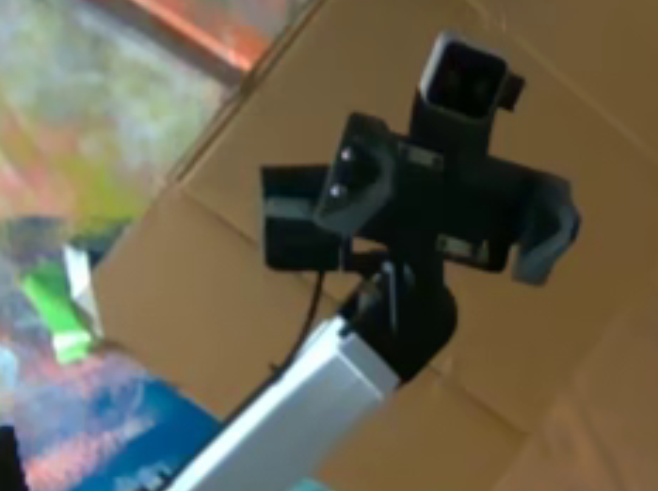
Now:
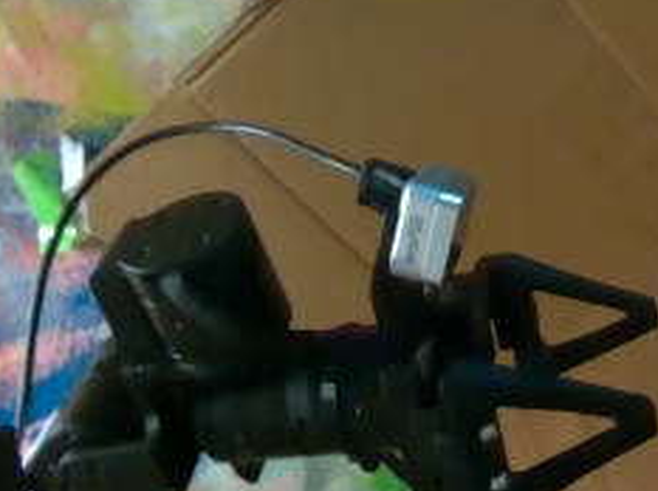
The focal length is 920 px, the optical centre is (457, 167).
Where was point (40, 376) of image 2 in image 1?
[73, 484]
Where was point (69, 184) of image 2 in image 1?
[77, 292]
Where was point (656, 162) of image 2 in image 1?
[635, 190]
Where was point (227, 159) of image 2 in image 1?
[224, 245]
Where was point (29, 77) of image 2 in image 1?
[27, 195]
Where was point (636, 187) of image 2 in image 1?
[620, 217]
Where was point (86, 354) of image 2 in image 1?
[114, 455]
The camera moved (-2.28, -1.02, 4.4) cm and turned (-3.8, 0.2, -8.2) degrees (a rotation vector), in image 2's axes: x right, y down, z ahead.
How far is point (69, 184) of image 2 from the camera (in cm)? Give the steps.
Same point in image 1: (77, 292)
Lens distortion: small
With the camera's turn undone = (77, 292) rotated by (3.8, -0.2, 8.2) degrees = (66, 175)
Parallax in y = 175 - 184 = -9 px, too small to triangulate
Depth ≈ 108.6 cm
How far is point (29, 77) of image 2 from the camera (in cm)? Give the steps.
Same point in image 1: (27, 195)
Lens distortion: small
With the camera's turn undone = (27, 195) rotated by (3.8, -0.2, 8.2) degrees = (27, 72)
Parallax in y = 72 - 77 = -5 px, too small to triangulate
Depth ≈ 104.2 cm
